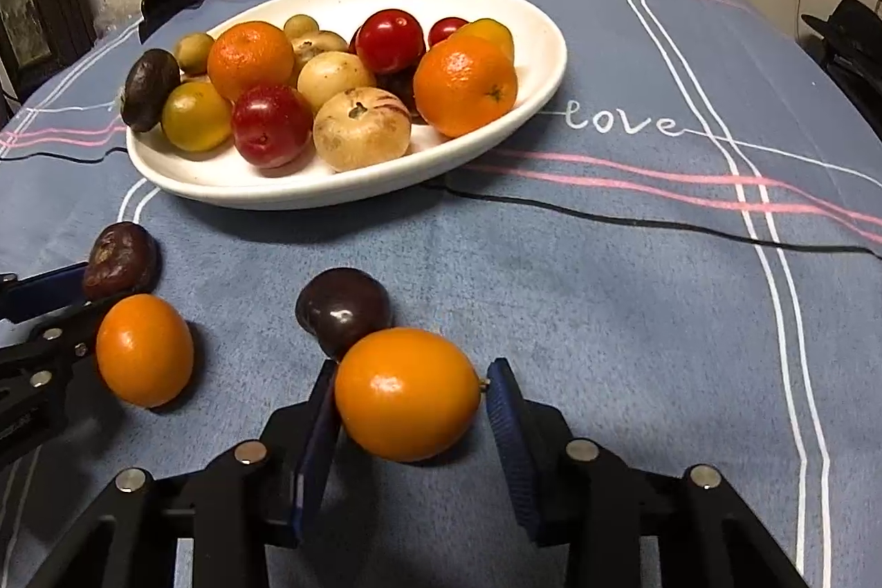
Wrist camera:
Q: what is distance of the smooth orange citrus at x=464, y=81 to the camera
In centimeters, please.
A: Depth: 15.9 centimeters.
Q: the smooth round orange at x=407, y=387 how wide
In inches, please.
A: About 1.4 inches, judging by the image.
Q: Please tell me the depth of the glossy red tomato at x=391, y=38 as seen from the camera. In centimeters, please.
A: 17.0 centimeters.
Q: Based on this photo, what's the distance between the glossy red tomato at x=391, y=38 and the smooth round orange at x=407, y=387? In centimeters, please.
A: They're about 14.8 centimeters apart.
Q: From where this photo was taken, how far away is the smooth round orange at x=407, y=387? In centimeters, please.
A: I'd say 9.6 centimeters.
